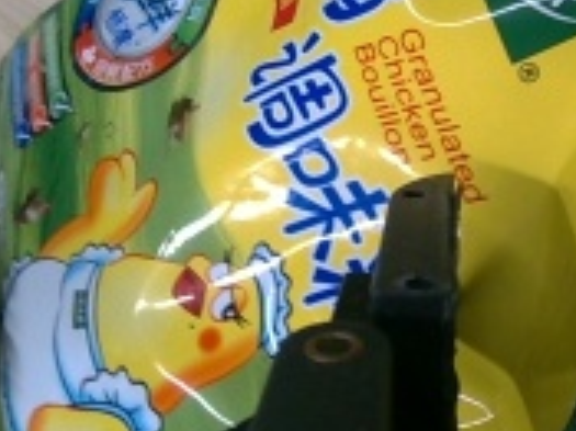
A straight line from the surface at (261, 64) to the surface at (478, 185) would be 5 centimeters long.
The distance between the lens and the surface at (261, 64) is 12 centimeters.
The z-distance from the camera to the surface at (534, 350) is 8 centimeters.
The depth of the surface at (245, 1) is 13 centimeters.
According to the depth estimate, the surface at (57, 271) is 15 centimeters from the camera.
